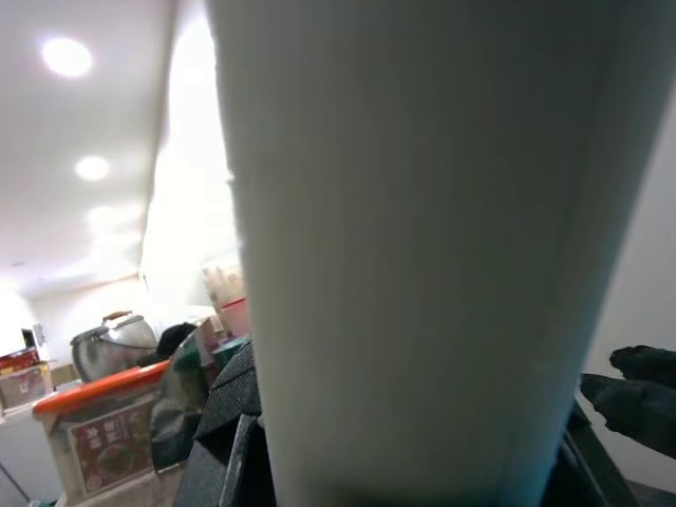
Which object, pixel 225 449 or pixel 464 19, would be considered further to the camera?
pixel 225 449

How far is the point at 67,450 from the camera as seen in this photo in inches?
43.20

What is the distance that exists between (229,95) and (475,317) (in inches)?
1.43

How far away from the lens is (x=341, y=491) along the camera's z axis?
59 mm

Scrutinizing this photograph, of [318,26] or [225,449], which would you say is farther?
[225,449]

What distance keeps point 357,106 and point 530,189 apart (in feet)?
0.064

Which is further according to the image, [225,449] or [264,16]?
[225,449]

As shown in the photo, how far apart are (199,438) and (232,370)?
0.053ft

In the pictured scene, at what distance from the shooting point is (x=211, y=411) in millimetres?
75

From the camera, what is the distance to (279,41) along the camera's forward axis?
0.042 m

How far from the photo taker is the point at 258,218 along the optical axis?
5.0cm

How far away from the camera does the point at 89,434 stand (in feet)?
3.662

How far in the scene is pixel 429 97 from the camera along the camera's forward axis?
4.0 cm

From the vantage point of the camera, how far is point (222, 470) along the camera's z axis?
0.064 metres

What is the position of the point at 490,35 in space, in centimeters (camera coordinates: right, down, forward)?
(1.3, -2.0, 3.8)

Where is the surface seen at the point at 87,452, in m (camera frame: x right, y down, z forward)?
(-0.657, 0.510, 1.110)

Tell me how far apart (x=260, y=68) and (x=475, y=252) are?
0.096 feet

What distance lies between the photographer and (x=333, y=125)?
0.043m

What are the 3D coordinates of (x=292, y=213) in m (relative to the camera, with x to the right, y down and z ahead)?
(-0.005, -0.004, 0.047)
